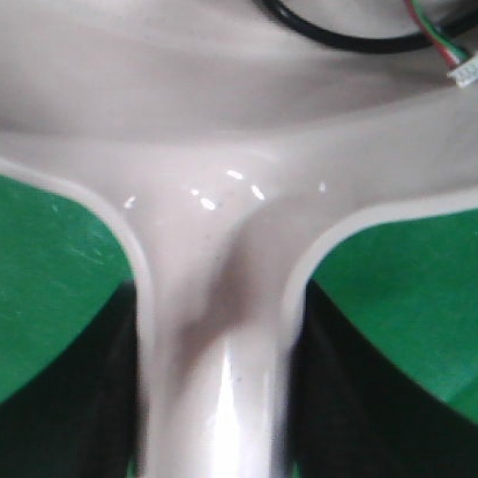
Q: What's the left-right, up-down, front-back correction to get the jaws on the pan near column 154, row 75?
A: Left: 1.6 centimetres / up: 4.3 centimetres / forward: 3.8 centimetres
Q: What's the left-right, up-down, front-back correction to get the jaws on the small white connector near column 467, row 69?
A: Right: 5.1 centimetres / up: 4.9 centimetres / forward: 1.5 centimetres
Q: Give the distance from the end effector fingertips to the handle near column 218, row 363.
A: 2.7 centimetres
